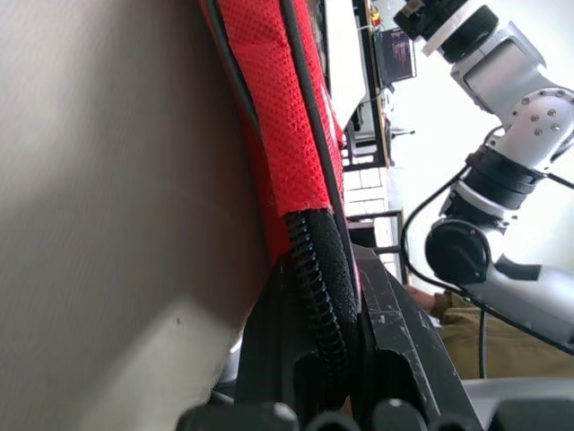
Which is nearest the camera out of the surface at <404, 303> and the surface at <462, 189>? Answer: the surface at <404, 303>
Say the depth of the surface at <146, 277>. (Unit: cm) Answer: approximately 8.5 cm
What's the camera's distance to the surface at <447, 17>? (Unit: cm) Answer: approximately 27.4 cm
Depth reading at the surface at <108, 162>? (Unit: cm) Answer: approximately 8.1 cm
